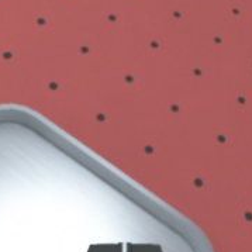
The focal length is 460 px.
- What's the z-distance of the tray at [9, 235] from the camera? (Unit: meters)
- 0.332 meters from the camera.
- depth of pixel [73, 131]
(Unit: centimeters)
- It's about 38.0 centimeters away.
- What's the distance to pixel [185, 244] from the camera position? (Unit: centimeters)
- Roughly 35.9 centimeters.
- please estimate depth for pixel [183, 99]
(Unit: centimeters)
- Approximately 41.9 centimeters.
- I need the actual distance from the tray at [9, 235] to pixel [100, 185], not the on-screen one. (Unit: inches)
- Looks like 3.0 inches.
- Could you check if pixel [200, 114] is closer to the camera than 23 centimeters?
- No.
